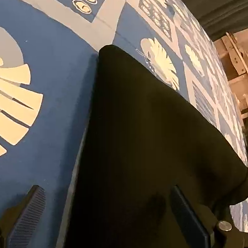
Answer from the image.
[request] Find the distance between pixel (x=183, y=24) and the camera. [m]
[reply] I'd say 0.765 metres.
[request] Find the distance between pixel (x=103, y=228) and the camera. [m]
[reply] I'd say 0.125 metres.
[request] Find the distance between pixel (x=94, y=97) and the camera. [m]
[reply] I'd say 0.188 metres.
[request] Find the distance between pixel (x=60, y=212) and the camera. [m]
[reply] I'd say 0.128 metres.
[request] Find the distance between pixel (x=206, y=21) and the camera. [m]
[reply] I'd say 2.606 metres.
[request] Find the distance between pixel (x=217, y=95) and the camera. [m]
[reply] I'd say 0.709 metres.
